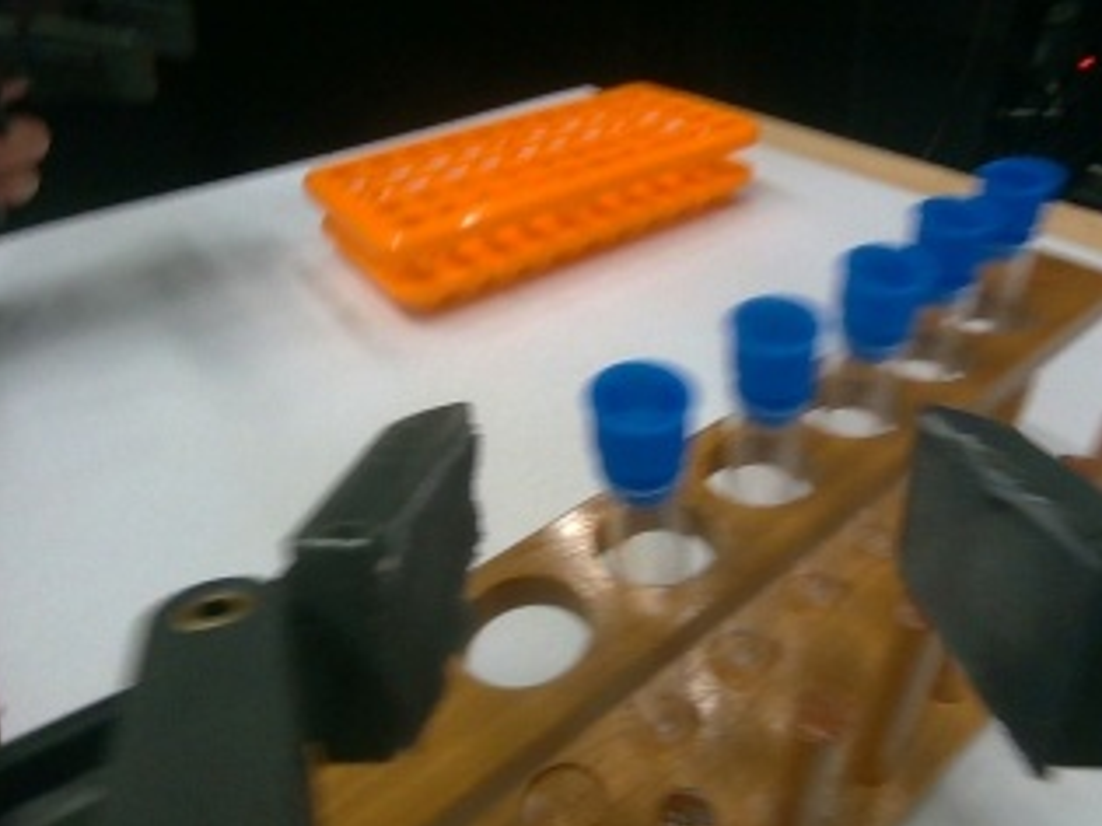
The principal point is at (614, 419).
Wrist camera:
<question>What is the position of the blue-capped tube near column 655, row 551 expressed in the camera frame? Axes: x forward, y left, z up. Answer in centimeters.</question>
<answer>(12.7, -0.7, -2.2)</answer>
